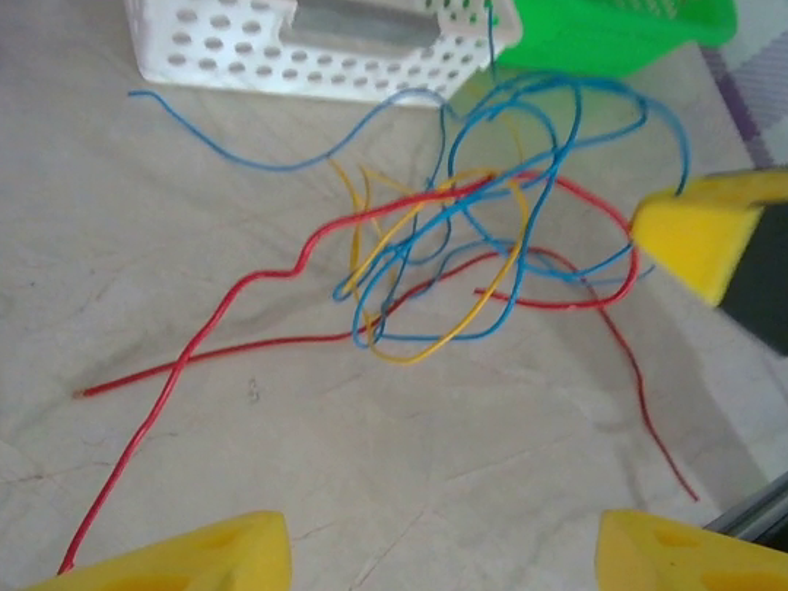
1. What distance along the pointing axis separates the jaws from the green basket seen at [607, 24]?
372 millimetres.
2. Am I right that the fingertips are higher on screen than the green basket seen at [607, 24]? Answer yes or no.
No.
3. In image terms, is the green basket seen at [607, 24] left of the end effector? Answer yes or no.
No.
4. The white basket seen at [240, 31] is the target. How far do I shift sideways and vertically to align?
95 millimetres left; 79 millimetres up.
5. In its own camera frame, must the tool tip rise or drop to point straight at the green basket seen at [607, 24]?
Up.
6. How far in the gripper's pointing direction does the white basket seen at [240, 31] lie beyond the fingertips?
239 millimetres.
